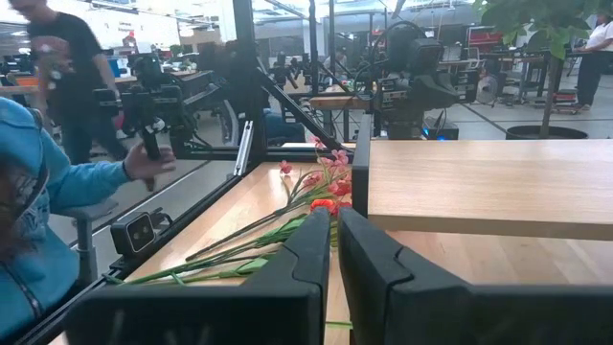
- Which has more distance from the camera: the point at 274,274 or the point at 547,155?
a: the point at 547,155
b: the point at 274,274
- a
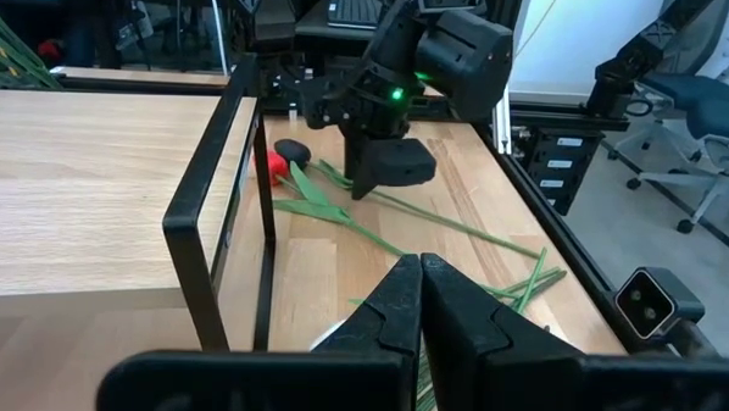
- Which has more distance from the camera: the point at 627,254 or the point at 423,166?
a: the point at 423,166
b: the point at 627,254
- b
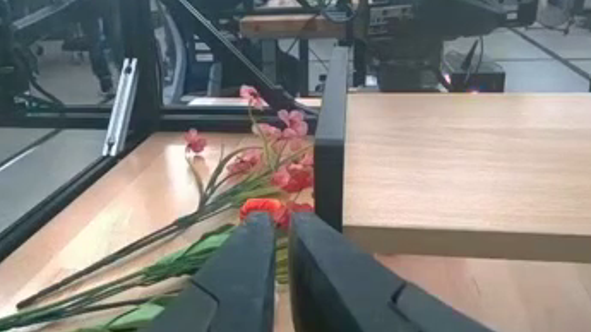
- Which has more distance from the camera: the point at 220,136 or the point at 396,137?
a: the point at 396,137
b: the point at 220,136
- b
